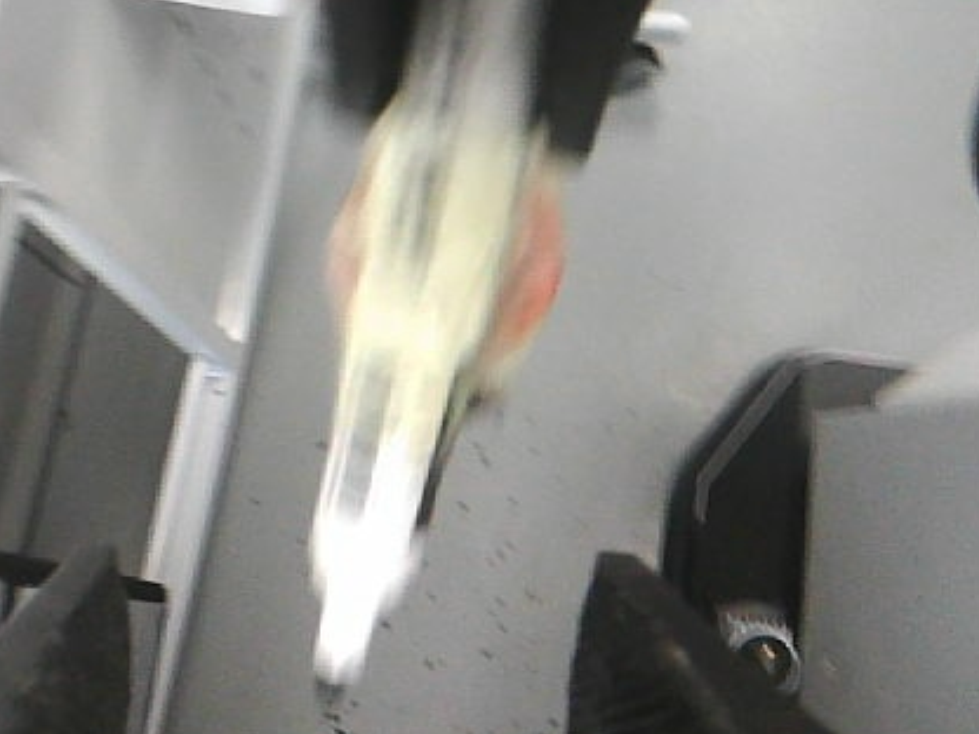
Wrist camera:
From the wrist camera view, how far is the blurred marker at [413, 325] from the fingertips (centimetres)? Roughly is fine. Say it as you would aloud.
Three centimetres.
